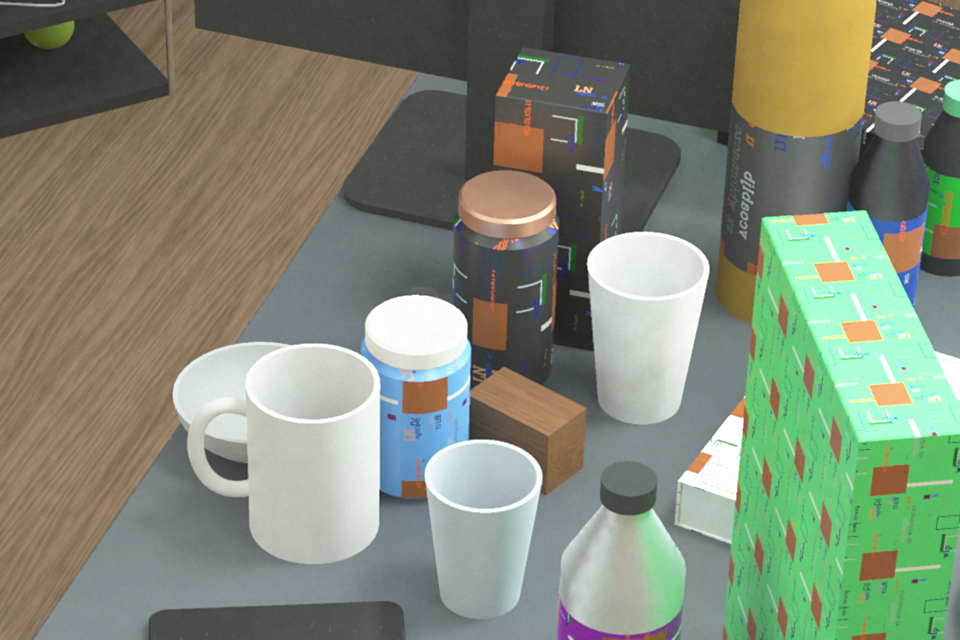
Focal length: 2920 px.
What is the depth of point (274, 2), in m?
2.135
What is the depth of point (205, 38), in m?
3.797
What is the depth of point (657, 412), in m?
1.907
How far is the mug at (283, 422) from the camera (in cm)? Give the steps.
Actual size ≈ 12.9 cm
Endpoints: (283, 348), (283, 559)
Apparent size = 559 − 348 = 211 px
Distance from the camera = focal length × actual size / apparent size = 2920 × 12.9 / 211 = 178.5 cm
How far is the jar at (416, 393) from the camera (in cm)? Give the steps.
Actual size ≈ 12.8 cm
Endpoints: (416, 296), (416, 499)
Apparent size = 499 − 296 = 203 px
Distance from the camera = focal length × actual size / apparent size = 2920 × 12.8 / 203 = 184.1 cm
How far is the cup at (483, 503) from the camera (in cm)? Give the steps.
Actual size ≈ 10.6 cm
Endpoints: (483, 440), (483, 618)
Apparent size = 618 − 440 = 178 px
Distance from the camera = focal length × actual size / apparent size = 2920 × 10.6 / 178 = 173.9 cm
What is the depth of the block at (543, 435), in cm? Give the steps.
Actual size ≈ 8.4 cm
Endpoints: (476, 387), (582, 464)
Apparent size = √((582 − 476)² + (464 − 387)²) = 131 px
Distance from the camera = focal length × actual size / apparent size = 2920 × 8.4 / 131 = 187.2 cm
